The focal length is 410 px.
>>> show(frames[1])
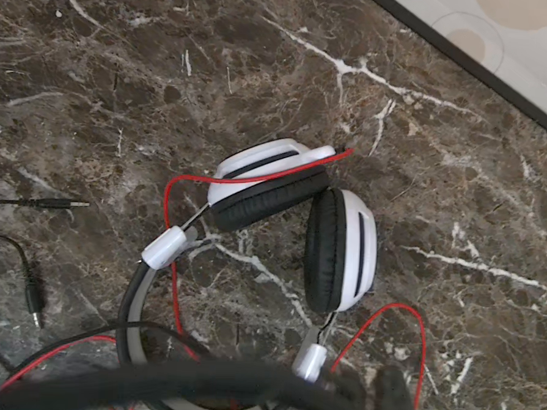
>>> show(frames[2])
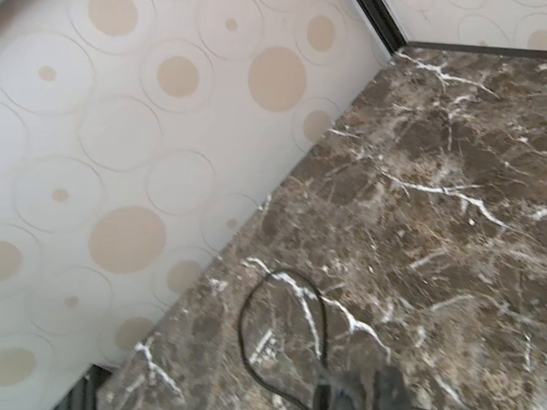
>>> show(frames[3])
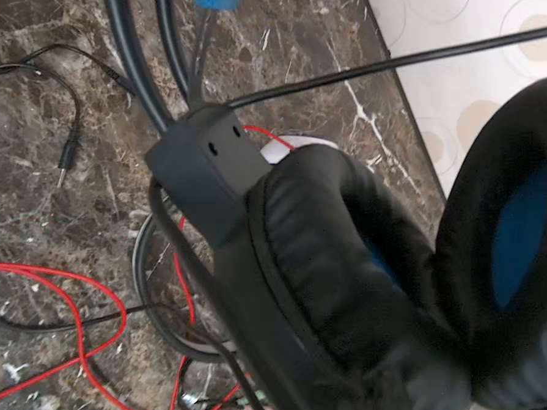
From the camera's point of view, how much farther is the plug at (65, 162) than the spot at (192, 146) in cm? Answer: approximately 23 cm
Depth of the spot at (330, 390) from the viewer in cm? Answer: approximately 12 cm
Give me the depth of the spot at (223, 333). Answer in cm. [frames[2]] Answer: approximately 58 cm
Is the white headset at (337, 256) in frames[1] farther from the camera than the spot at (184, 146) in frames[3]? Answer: yes
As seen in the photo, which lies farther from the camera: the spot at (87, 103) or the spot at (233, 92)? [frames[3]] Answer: the spot at (233, 92)
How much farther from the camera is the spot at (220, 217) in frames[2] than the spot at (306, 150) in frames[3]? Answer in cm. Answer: 62 cm
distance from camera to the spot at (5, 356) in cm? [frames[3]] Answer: approximately 36 cm
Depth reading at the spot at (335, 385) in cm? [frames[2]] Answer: approximately 40 cm
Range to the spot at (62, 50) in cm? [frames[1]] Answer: approximately 42 cm
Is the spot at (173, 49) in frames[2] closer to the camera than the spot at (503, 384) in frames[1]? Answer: no
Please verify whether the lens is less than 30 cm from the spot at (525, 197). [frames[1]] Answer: no
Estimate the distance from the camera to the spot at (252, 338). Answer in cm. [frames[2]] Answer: approximately 53 cm
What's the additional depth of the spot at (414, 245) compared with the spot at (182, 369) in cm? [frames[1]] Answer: approximately 36 cm
